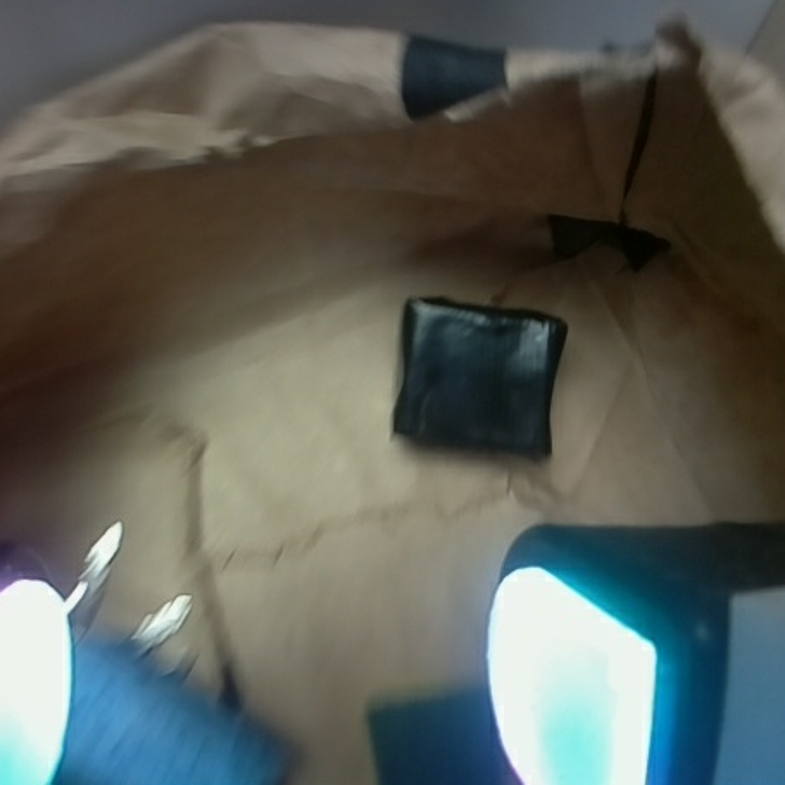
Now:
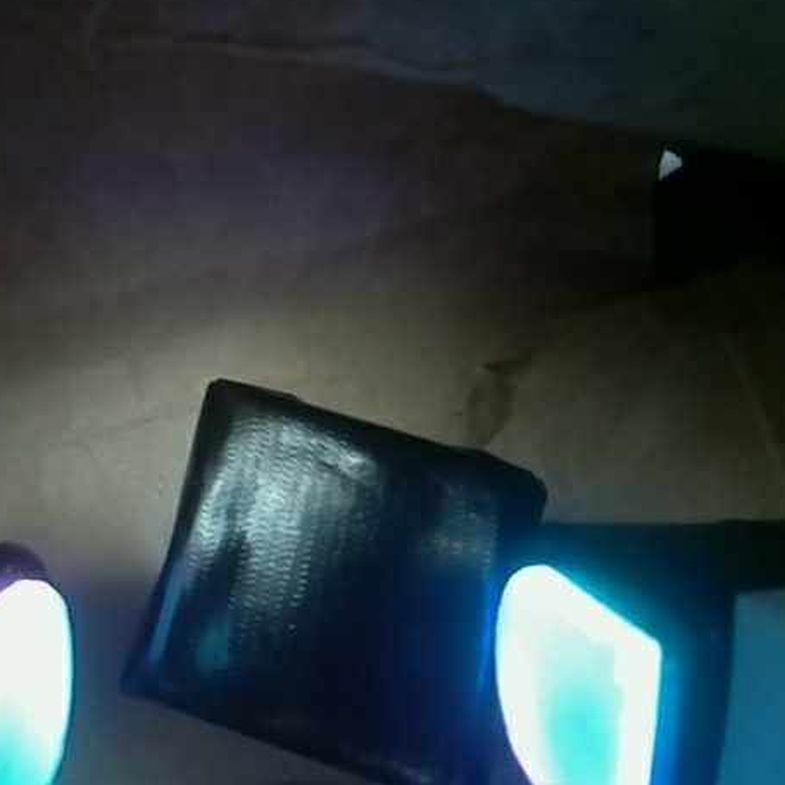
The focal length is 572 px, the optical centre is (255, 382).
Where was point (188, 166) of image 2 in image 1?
[333, 224]
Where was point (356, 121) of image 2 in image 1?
[406, 199]
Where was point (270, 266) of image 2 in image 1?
[369, 266]
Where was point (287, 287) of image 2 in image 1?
[377, 276]
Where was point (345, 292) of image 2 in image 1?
[405, 276]
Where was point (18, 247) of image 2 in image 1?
[256, 265]
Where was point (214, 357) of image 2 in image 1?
[345, 312]
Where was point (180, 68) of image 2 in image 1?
[335, 187]
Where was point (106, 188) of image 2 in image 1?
[297, 236]
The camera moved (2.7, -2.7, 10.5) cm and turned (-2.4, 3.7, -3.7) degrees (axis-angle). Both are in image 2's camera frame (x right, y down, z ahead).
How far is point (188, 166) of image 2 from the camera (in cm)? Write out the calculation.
Match in image 1: (333, 224)
Lens distortion: small
With the camera's turn undone = (333, 224) rotated by (2.4, -3.7, 3.7) degrees = (307, 203)
Shift in x = 307 - 188 = 119 px
Pixels from centre = 307 - 255 = 52 px
Depth = (focal length * move right - pixels from centre * move ahead) / shift = (572 * 2.7 - 52 * 10.5) / 119 = (1544.4 - 546) / 119 = 998.4 / 119 = 8.4 cm
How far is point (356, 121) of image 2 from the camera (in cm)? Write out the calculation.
Match in image 1: (406, 199)
Lens distortion: small
With the camera's turn undone = (406, 199) rotated by (2.4, -3.7, 3.7) degrees = (381, 184)
Shift in y = 184 - 121 = 63 px
Pixels from centre = 184 - 382 = -198 px
Depth = (focal length * move down - pixels from centre * move ahead) / shift = (572 * (-2.7) - (-198) * 10.5) / 63 = (-1544.4 - (-2079)) / 63 = 534.6 / 63 = 8.5 cm
